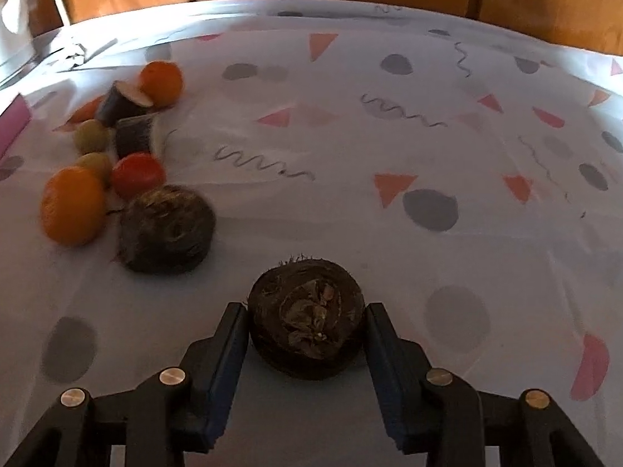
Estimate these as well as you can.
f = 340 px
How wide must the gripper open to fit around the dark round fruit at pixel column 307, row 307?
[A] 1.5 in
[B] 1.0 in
A
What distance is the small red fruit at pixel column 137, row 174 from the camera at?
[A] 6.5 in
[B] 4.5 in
A
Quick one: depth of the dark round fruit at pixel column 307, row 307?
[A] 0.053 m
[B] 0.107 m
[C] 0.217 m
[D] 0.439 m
B
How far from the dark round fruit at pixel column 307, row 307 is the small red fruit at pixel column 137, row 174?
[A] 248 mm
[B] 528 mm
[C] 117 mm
C
